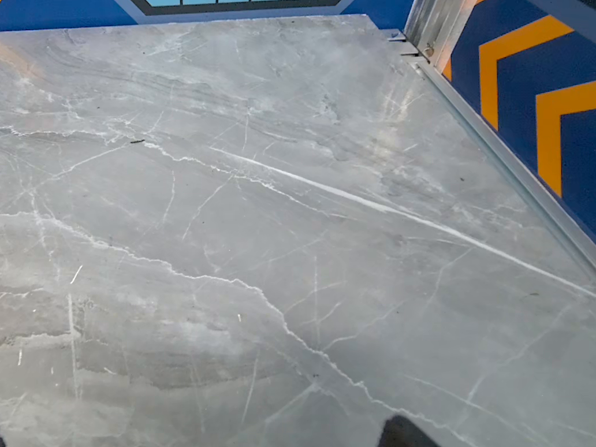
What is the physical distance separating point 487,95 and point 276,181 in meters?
0.266

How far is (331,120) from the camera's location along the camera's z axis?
1.046ft

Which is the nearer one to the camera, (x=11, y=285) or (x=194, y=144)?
(x=11, y=285)

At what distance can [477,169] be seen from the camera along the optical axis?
308 mm

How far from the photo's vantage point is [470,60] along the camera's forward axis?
0.446 metres

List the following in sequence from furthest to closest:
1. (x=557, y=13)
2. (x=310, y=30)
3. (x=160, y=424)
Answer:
(x=310, y=30) > (x=557, y=13) > (x=160, y=424)

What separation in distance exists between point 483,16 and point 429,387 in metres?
0.357

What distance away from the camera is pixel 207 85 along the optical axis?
324mm

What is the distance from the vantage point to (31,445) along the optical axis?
0.458 feet

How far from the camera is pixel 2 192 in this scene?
0.211 metres

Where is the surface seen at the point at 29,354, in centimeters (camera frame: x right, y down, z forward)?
(-12.6, 5.9, 16.0)

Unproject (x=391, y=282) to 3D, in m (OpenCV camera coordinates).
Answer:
(0.046, 0.029, 0.232)

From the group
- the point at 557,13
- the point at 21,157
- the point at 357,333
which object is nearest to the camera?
the point at 357,333

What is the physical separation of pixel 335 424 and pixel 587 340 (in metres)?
0.134

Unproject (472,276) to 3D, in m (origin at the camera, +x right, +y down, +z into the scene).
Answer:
(0.089, 0.027, 0.246)

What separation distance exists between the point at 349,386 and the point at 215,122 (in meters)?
0.195

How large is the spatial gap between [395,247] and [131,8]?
336 mm

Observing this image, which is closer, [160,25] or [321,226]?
[321,226]

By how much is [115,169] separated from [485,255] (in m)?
0.230

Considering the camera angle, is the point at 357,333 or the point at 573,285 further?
the point at 573,285

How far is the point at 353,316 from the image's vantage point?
21.4 centimetres

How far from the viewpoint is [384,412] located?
0.187 metres

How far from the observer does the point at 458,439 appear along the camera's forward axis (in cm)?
18.8
